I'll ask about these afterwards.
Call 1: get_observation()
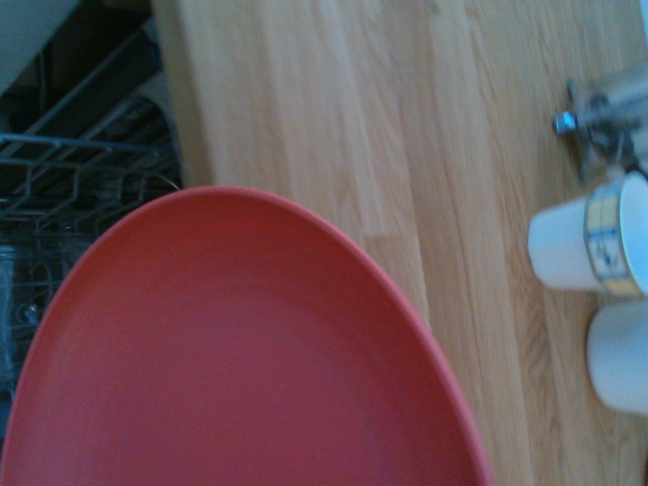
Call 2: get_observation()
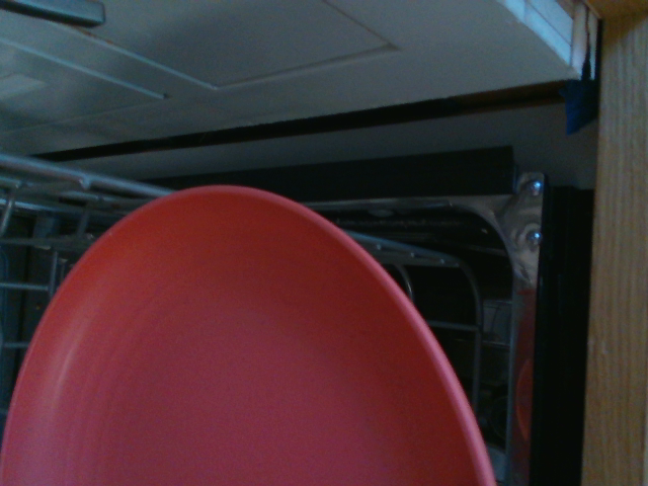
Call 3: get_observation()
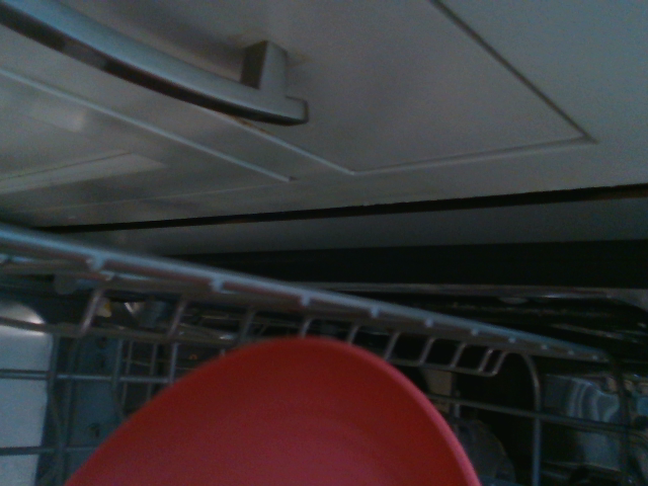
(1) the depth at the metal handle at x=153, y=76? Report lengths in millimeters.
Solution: 167 millimetres.
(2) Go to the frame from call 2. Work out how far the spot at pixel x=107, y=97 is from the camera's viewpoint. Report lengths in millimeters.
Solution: 401 millimetres.
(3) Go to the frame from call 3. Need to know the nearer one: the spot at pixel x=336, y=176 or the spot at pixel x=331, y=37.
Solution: The spot at pixel x=331, y=37.
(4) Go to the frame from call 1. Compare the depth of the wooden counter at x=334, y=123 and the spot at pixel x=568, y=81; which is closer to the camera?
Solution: The wooden counter at x=334, y=123.
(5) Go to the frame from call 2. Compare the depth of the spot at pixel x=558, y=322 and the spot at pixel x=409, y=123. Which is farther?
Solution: The spot at pixel x=409, y=123.
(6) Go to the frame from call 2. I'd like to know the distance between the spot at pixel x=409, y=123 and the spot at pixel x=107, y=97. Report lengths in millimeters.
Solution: 197 millimetres.
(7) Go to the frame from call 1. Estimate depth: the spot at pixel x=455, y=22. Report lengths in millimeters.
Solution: 422 millimetres.
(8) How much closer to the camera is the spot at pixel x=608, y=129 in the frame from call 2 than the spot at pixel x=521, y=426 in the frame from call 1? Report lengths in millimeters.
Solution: 148 millimetres.
